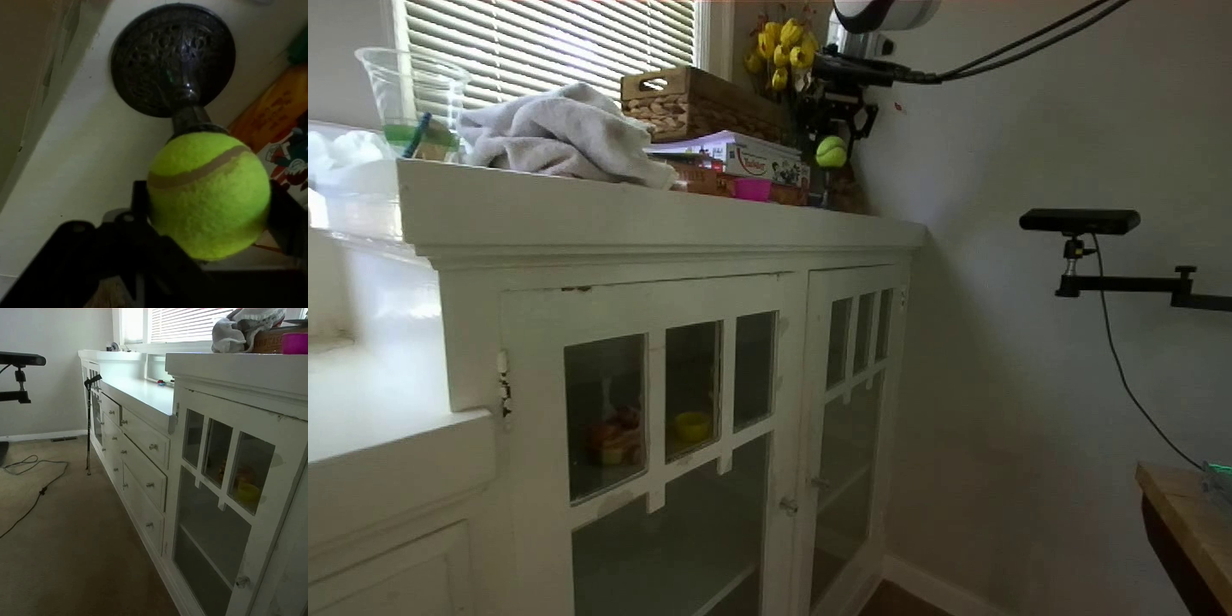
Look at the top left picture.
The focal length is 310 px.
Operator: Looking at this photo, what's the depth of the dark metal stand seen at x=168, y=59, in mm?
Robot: 214 millimetres
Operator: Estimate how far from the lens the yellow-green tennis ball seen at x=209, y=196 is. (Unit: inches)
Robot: 5.3 inches
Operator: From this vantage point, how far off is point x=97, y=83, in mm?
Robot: 241 millimetres
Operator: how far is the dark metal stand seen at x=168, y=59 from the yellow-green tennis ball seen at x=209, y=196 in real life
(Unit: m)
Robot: 0.116 metres
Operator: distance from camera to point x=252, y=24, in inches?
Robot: 8.7 inches
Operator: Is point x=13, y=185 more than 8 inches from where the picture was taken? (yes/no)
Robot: Yes
